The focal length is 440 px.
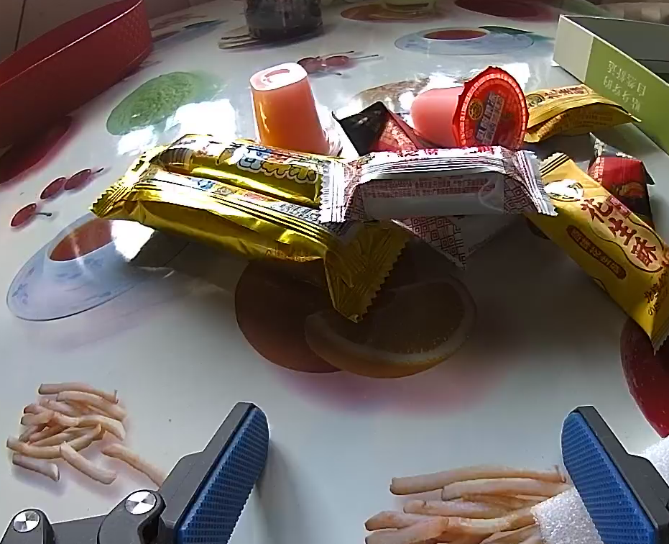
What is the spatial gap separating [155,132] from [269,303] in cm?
16.6

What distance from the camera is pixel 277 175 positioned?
162mm

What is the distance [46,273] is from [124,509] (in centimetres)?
15.5

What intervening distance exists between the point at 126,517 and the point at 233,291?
9.7cm

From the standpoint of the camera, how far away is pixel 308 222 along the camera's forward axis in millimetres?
141

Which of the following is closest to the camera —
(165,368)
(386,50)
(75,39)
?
(165,368)

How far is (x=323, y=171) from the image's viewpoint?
154 mm

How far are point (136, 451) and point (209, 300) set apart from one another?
5.9 cm

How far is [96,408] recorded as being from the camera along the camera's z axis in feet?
0.437

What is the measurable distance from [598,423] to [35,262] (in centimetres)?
24.4

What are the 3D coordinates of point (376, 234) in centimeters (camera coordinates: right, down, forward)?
(1.4, -1.2, 14.3)

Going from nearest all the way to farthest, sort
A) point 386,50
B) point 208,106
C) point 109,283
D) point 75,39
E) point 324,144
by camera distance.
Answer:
point 109,283 → point 324,144 → point 208,106 → point 386,50 → point 75,39

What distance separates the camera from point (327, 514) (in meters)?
0.104

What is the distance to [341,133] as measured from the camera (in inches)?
8.45

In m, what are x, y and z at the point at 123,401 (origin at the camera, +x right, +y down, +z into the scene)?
(-0.074, 0.042, 0.134)

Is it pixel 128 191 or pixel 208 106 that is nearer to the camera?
pixel 128 191

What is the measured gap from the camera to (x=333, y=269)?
13.4cm

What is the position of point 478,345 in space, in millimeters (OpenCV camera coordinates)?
(44, 23, 130)

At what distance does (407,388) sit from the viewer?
12.5cm

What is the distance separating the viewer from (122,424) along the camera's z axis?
0.128 m

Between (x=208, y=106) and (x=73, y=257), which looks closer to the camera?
(x=73, y=257)

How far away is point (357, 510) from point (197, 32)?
447 millimetres

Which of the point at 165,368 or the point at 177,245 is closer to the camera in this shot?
the point at 165,368
